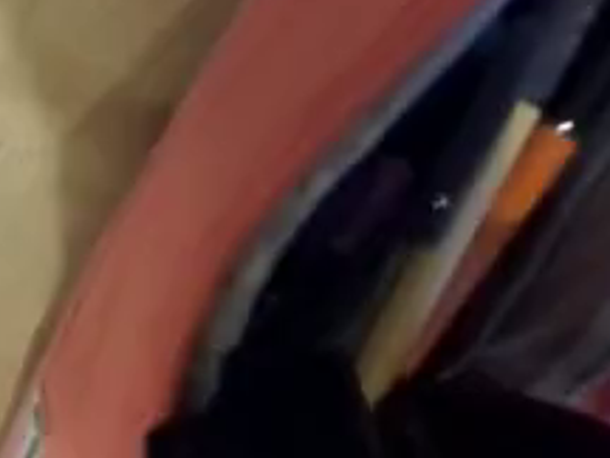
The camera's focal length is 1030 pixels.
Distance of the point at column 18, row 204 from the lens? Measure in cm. Roughly 24.2 cm.
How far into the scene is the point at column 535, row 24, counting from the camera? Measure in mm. Roughly 210 mm.
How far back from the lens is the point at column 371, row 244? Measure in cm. Somewhere near 22.4 cm.
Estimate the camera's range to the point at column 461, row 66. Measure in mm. Maybe 212 mm.
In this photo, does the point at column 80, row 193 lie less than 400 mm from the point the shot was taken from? Yes
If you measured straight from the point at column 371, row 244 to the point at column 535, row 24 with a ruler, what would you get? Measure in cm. I get 5.3 cm.
